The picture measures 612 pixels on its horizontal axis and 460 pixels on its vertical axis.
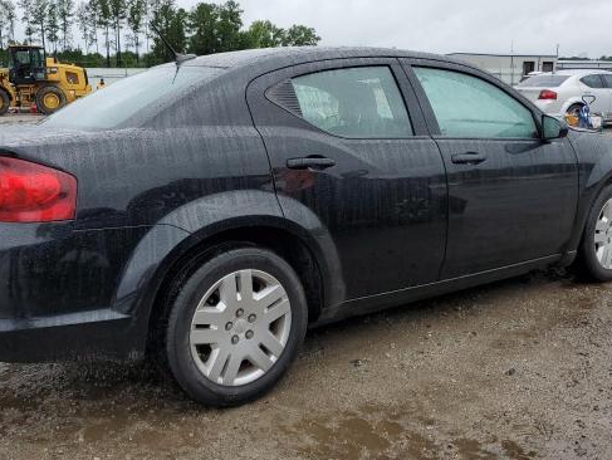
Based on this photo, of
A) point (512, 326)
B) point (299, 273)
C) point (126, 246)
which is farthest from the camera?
point (512, 326)

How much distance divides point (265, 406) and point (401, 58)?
1.94 meters

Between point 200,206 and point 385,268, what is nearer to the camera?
point 200,206

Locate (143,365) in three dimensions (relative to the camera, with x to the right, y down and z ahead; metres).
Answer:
(-0.82, 0.68, 3.38)

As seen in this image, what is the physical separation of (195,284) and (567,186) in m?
2.53

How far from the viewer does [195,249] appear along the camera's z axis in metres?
2.79

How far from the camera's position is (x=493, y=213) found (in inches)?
148

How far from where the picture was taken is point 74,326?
2.54 metres

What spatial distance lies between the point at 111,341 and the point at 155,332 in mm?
213

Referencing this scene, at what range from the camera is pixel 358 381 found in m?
3.24

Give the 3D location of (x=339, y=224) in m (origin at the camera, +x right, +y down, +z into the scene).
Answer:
(0.16, -0.03, 3.15)

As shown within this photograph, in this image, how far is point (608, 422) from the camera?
285 centimetres

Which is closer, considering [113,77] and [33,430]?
[33,430]

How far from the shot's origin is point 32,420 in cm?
286

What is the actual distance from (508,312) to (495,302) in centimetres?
18

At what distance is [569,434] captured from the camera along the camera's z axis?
2754 millimetres

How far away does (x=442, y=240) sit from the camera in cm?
355

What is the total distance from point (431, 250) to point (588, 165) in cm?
144

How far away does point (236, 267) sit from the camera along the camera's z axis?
2.83 m

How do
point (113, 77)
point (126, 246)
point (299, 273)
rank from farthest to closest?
point (113, 77) → point (299, 273) → point (126, 246)

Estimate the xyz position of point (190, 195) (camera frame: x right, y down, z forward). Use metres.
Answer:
(-0.47, -0.14, 2.73)

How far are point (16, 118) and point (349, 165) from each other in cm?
2356

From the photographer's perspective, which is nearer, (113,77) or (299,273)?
(299,273)
